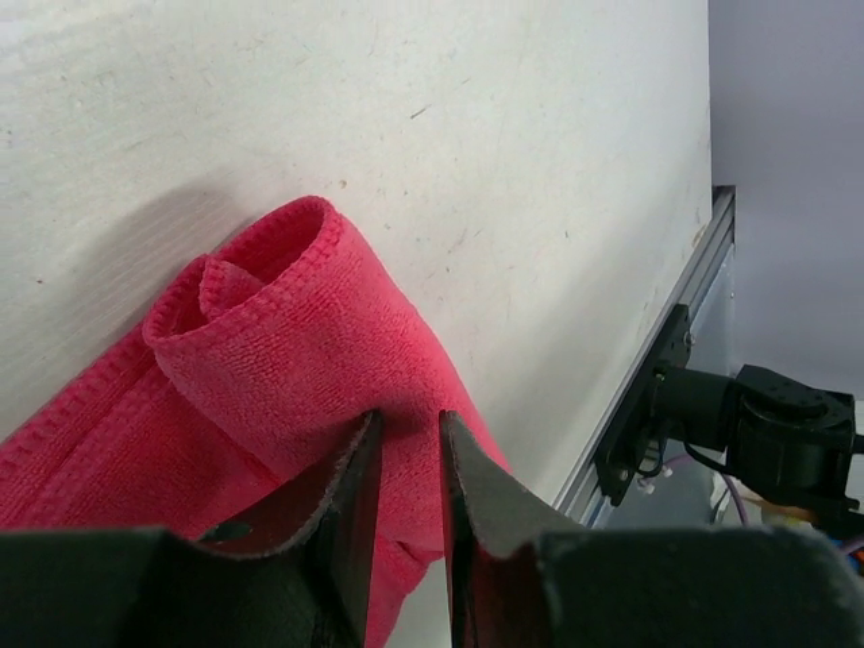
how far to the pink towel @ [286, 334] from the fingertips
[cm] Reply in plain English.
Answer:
Around 4.9 centimeters to the pink towel.
